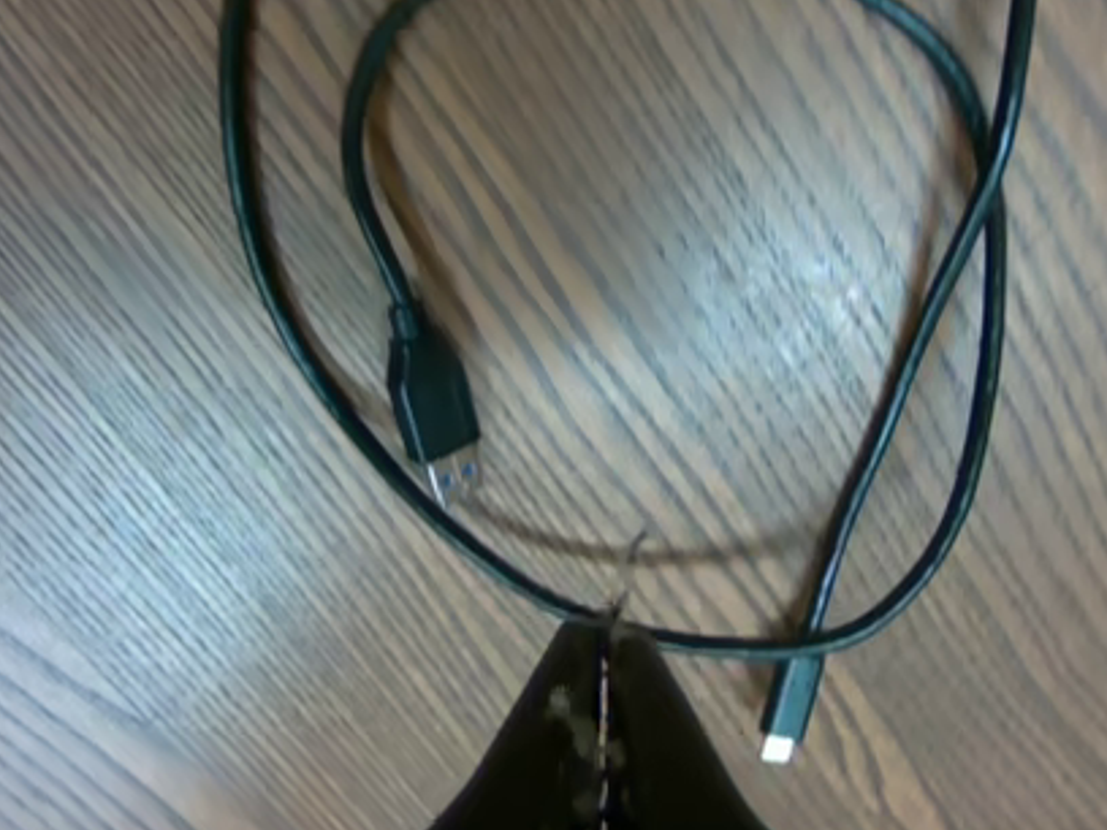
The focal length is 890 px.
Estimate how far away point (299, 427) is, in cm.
20.5
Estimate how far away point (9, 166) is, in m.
0.183
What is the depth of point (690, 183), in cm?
19.2
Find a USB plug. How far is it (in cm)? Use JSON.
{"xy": [432, 405], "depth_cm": 19.5}
